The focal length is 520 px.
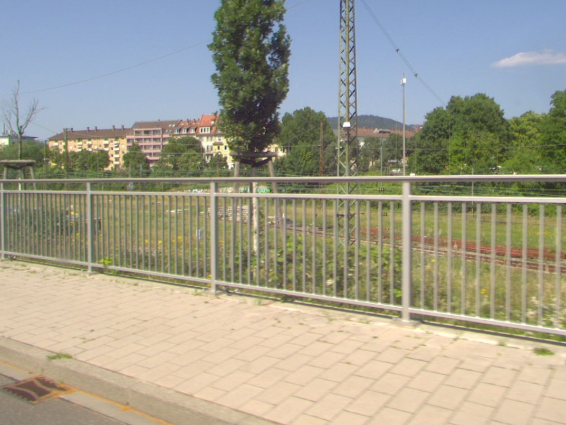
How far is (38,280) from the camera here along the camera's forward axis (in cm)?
734

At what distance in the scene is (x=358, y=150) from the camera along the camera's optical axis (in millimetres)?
22052

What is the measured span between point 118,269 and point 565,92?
3158 inches

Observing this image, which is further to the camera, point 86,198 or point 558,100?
point 558,100

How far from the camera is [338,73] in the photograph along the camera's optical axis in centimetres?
2171

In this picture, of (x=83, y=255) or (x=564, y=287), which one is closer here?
(x=83, y=255)

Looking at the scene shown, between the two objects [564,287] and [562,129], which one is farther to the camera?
[562,129]

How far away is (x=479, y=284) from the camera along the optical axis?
3517 cm

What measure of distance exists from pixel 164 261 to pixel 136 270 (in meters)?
0.38

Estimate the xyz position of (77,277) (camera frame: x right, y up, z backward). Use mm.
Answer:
(-2807, -849, -7453)

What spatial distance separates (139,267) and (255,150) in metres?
2.38

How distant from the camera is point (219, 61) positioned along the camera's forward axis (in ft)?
25.9

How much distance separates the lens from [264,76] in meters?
7.63

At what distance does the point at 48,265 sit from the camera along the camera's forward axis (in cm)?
851

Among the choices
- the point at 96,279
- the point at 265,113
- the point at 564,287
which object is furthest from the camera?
the point at 564,287

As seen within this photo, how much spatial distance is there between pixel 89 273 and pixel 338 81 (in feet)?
53.0

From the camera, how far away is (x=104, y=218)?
7487 mm

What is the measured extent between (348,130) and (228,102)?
1390 centimetres

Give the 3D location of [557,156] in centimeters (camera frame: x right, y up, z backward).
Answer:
(4057, 795, -7304)

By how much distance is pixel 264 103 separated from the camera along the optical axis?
25.5ft

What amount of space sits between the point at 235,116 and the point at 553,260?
43.9 metres

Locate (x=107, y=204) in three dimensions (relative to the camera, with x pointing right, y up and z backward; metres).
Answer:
(-2.38, 0.12, -7.27)

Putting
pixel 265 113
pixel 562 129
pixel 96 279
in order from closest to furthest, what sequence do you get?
pixel 96 279
pixel 265 113
pixel 562 129
